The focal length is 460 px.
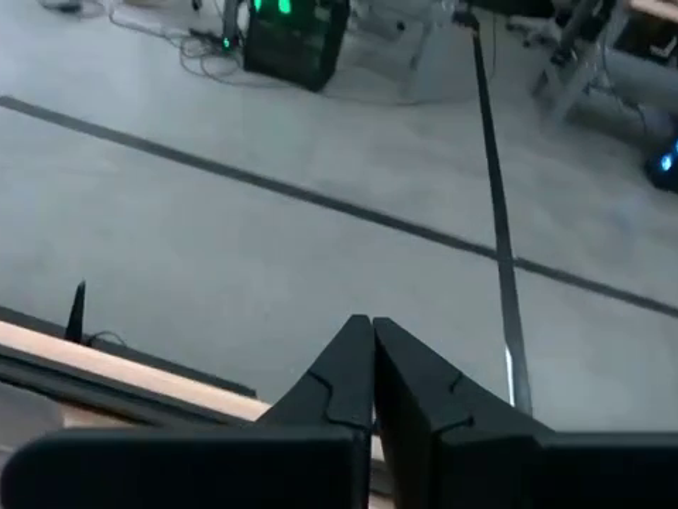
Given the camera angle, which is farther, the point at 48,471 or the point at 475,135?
the point at 475,135

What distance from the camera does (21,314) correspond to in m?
1.159

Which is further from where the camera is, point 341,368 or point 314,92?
point 314,92

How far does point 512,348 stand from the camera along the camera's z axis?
1626 mm

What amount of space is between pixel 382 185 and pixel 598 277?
1.032 metres

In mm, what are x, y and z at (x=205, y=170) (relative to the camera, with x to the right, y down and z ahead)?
(-545, -343, 1874)

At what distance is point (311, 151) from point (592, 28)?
79.61 inches

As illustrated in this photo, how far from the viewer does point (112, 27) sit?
2.463m

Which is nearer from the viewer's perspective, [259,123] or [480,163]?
[259,123]

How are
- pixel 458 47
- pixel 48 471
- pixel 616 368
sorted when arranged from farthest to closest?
pixel 458 47 → pixel 616 368 → pixel 48 471

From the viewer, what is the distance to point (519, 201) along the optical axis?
2.317 m

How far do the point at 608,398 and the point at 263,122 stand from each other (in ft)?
6.002

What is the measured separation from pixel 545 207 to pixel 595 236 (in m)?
0.268

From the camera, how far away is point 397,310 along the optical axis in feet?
5.295

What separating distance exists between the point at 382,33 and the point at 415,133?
1266 mm

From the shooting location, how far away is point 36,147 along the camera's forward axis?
1.707 m

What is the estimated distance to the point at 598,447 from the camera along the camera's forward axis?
0.036 meters

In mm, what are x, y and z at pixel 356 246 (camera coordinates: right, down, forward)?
(68, -30, 1789)

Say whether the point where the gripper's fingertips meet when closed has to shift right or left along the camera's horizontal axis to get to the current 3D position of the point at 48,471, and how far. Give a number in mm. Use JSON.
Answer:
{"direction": "left", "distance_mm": 31}

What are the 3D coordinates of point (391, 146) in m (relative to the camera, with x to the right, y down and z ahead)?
(0.272, -0.555, 2.379)

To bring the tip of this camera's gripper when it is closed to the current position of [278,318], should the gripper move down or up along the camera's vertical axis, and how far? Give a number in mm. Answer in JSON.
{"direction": "down", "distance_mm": 185}

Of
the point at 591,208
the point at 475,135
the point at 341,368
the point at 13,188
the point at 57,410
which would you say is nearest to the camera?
the point at 341,368

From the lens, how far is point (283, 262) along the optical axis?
1.639m

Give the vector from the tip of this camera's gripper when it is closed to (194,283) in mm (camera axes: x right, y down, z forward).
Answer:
(-474, 74, 1364)

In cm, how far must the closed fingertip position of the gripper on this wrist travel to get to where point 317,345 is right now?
134.8

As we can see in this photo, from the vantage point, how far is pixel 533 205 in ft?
7.607

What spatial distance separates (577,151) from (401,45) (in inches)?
56.62
